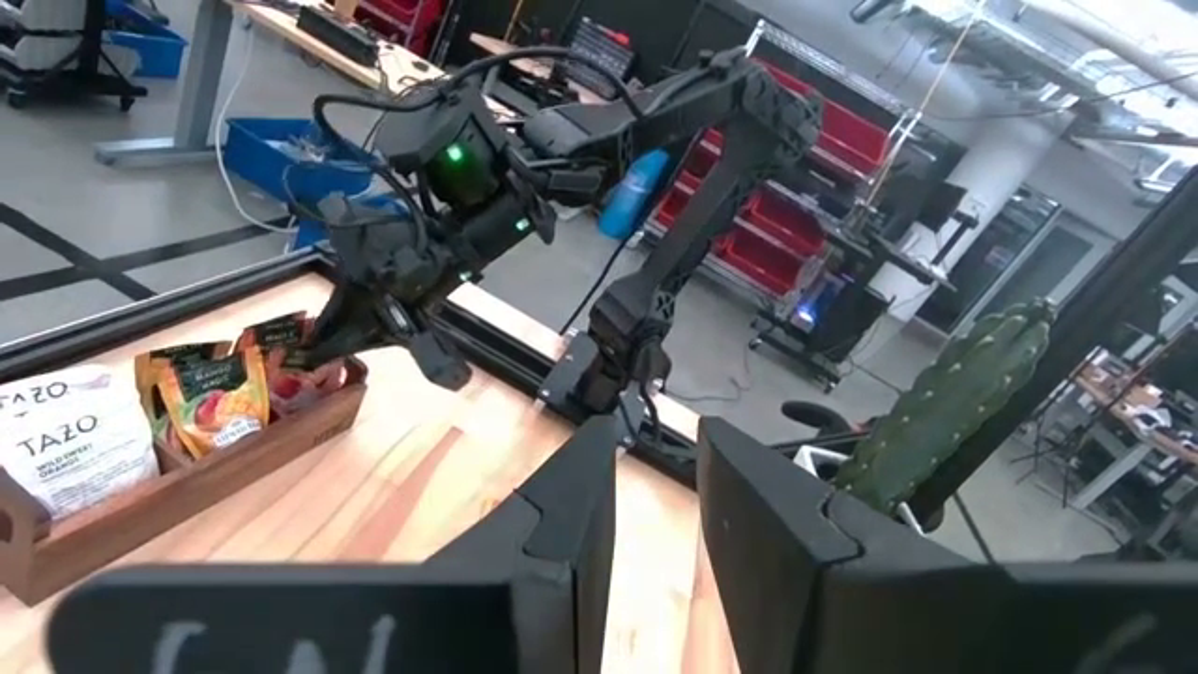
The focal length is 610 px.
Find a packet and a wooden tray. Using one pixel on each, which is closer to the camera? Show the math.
Packet: pixel (214, 390), depth ≈ 41.1 cm
Wooden tray: pixel (51, 551), depth ≈ 31.0 cm
Compare the depths: 31.0 < 41.1
Closer to the camera: wooden tray
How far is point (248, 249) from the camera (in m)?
2.259
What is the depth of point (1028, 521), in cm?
368.5
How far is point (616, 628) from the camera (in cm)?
49.0
